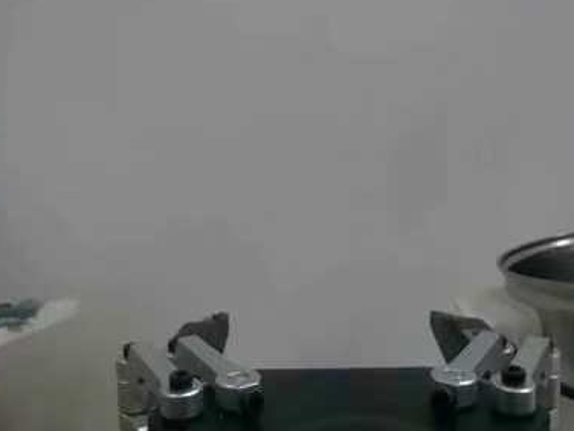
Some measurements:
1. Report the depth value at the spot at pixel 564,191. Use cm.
Roughly 64.3 centimetres.
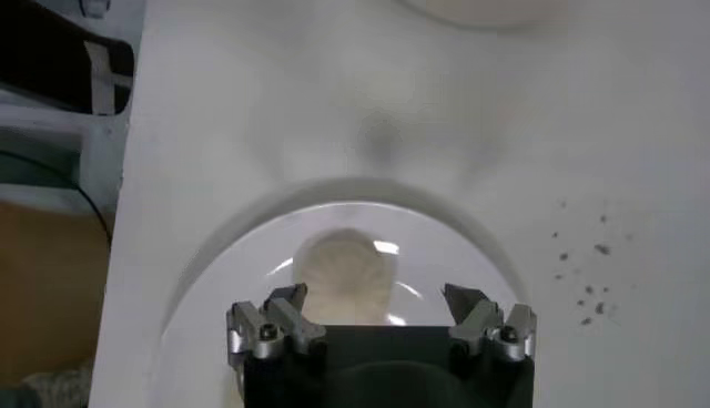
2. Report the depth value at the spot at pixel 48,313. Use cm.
Roughly 97.8 centimetres.
